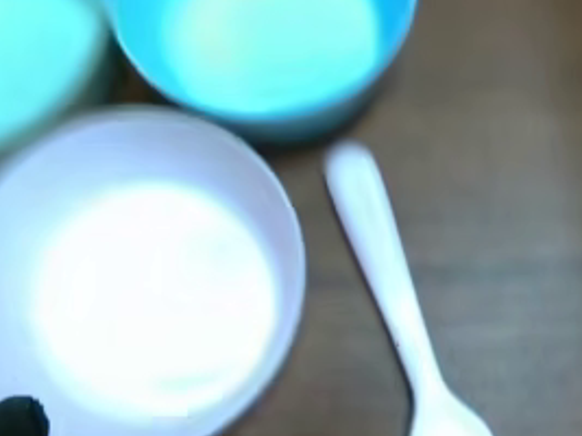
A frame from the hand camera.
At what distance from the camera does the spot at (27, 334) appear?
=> roughly 27.8 cm
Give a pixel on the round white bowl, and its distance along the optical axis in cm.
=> (129, 288), 28.8 cm
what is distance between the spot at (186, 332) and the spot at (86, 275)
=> roughly 4.5 cm
